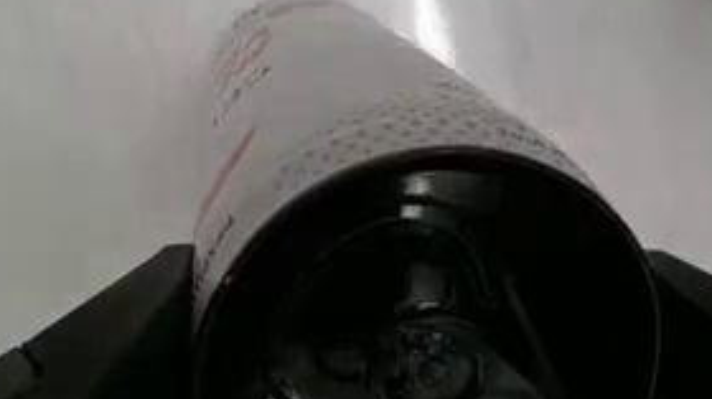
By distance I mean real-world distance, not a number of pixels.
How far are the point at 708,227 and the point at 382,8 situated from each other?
158 millimetres

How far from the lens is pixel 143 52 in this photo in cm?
30.6

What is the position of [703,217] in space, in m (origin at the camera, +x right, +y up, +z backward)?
(0.139, -0.007, -0.336)

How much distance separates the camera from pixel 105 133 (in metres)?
0.31

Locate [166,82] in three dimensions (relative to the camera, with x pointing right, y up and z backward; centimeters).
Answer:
(-7.1, 4.4, -30.8)

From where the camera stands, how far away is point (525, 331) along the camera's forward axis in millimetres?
102

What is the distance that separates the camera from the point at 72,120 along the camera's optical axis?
30.6 cm

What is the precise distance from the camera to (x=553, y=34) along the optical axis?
0.32 m

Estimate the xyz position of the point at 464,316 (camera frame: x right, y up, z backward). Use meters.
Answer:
(0.013, -0.014, -0.101)

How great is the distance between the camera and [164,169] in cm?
31.2

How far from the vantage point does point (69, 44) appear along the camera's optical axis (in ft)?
0.99

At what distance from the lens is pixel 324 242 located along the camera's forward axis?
9.7cm

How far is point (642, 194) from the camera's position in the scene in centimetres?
33.2
